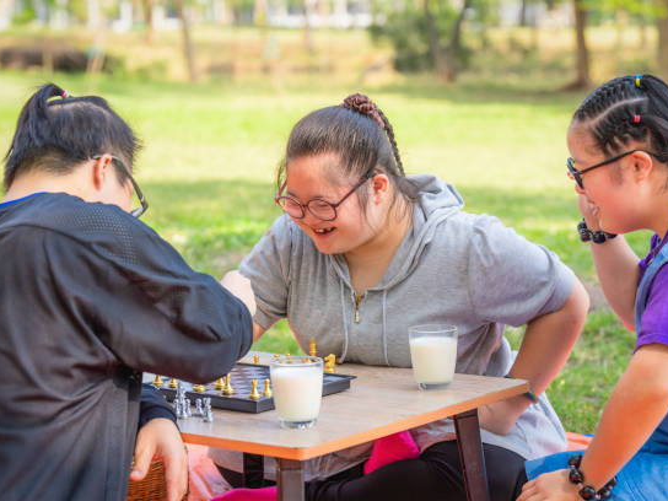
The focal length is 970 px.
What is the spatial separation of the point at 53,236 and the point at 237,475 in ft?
6.52

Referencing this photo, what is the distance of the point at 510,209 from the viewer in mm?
10880

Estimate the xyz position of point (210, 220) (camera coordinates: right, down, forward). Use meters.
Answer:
(-1.29, -0.31, 10.10)

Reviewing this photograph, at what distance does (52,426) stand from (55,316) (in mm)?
240

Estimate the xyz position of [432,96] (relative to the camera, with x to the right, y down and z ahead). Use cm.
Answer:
(274, -427, 2674)

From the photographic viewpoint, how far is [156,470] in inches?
132

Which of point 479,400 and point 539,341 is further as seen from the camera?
point 539,341

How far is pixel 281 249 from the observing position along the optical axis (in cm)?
339

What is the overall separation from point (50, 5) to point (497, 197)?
119 ft

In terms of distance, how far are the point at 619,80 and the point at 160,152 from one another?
15.2 m

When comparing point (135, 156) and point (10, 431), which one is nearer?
point (10, 431)

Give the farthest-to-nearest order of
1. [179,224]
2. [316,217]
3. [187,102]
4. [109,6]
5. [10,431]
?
[109,6]
[187,102]
[179,224]
[316,217]
[10,431]

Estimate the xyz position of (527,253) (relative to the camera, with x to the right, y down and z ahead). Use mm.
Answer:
(613, 10, 3064)

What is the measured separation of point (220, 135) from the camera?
19.1 metres

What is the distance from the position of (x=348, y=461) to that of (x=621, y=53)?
36.4 m

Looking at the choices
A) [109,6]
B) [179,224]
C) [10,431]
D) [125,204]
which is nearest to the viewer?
[10,431]

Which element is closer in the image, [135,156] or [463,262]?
[135,156]

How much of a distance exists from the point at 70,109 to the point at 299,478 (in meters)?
1.05

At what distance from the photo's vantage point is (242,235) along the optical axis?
28.8 ft

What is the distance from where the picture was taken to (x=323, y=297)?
3295 mm

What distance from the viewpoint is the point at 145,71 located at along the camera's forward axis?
35.5 m

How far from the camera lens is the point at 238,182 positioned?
1397 centimetres

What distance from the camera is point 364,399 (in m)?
2.60
